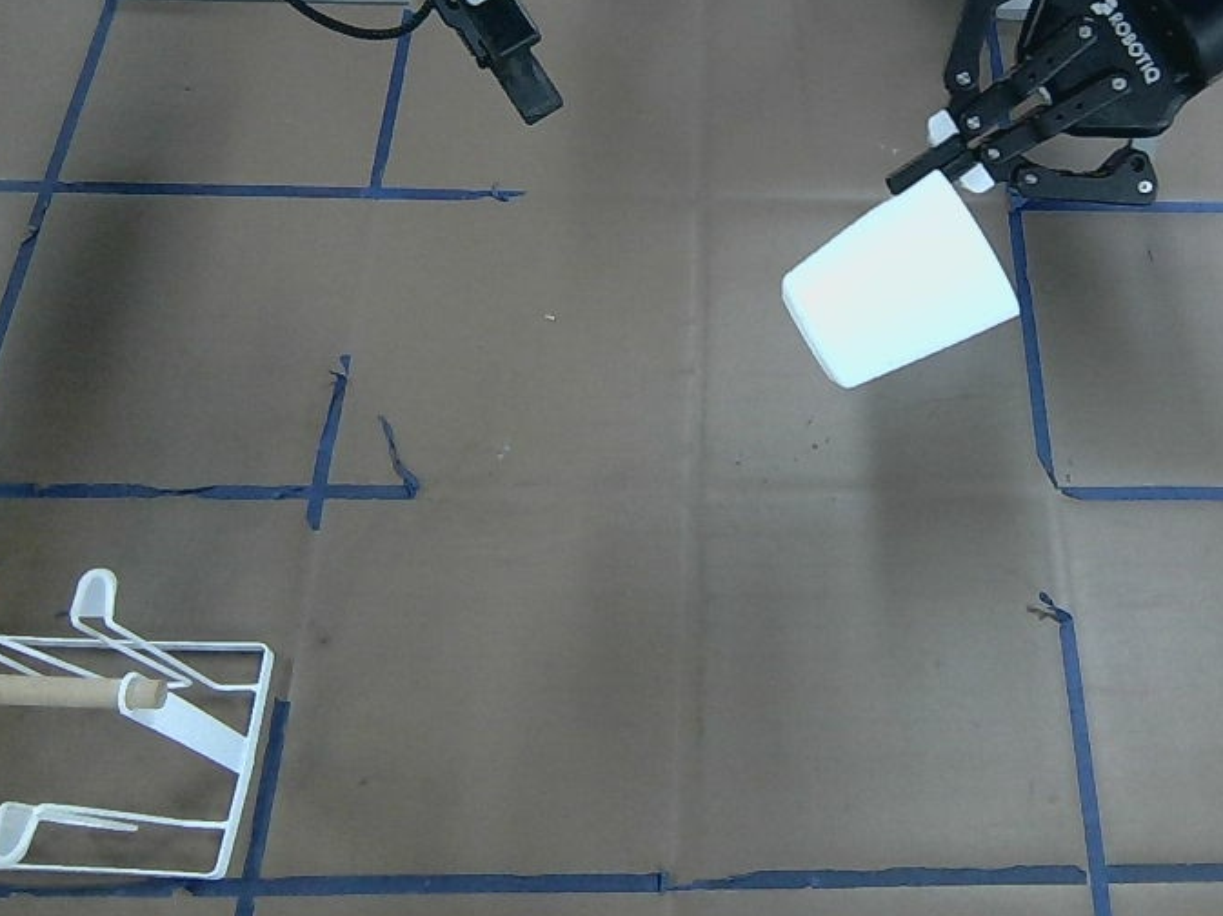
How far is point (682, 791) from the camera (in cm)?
75.9
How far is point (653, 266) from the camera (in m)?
0.94
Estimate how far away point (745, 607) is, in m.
0.81
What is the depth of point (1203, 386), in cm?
91.0
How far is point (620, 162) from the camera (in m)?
0.99
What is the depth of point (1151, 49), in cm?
52.8
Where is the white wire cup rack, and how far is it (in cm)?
(168, 787), 74.5 cm
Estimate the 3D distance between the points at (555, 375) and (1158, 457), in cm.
42.8
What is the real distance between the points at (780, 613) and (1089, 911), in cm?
25.1
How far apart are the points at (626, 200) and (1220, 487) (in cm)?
47.8
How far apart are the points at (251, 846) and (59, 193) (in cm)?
50.9
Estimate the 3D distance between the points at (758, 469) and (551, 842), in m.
0.26
